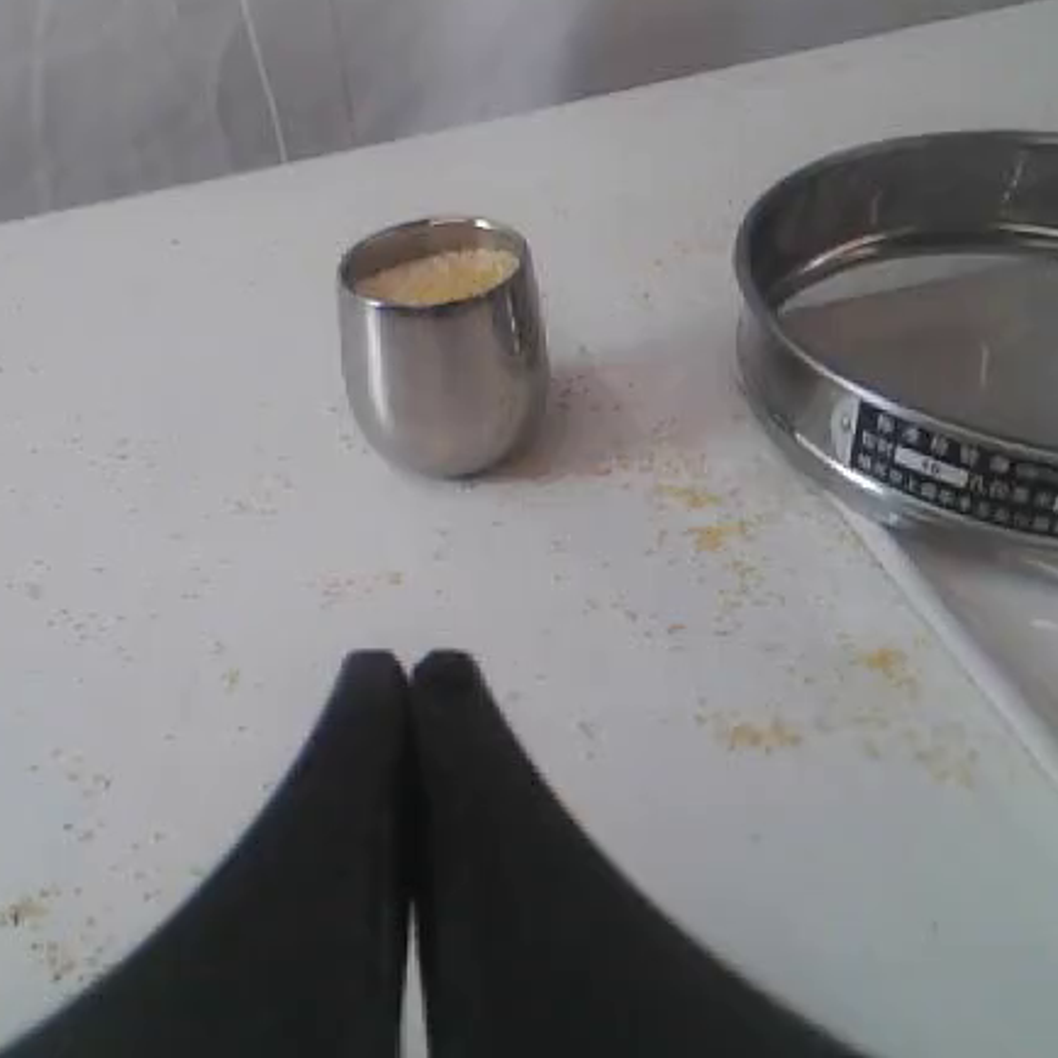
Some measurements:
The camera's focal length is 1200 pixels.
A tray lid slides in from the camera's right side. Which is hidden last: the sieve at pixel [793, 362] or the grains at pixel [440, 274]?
the grains
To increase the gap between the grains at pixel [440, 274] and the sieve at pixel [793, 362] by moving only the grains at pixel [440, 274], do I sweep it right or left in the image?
left
